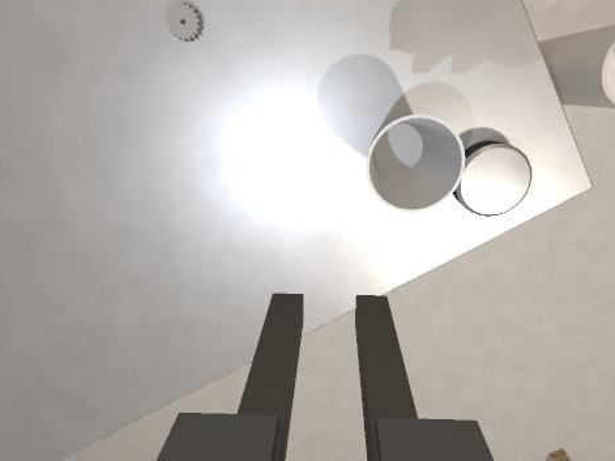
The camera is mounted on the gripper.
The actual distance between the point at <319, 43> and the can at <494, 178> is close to 245 millimeters.
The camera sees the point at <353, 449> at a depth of 1512 millimeters.
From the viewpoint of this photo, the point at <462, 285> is 1216 millimeters away.
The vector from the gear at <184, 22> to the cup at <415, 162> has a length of 300 millimeters.
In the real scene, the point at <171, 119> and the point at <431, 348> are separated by 1178 millimeters, point to point.
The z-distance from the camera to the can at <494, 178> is 419 millimeters.
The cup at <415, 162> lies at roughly 451 millimeters from the camera.
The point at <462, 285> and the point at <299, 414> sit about 808 millimeters from each other.
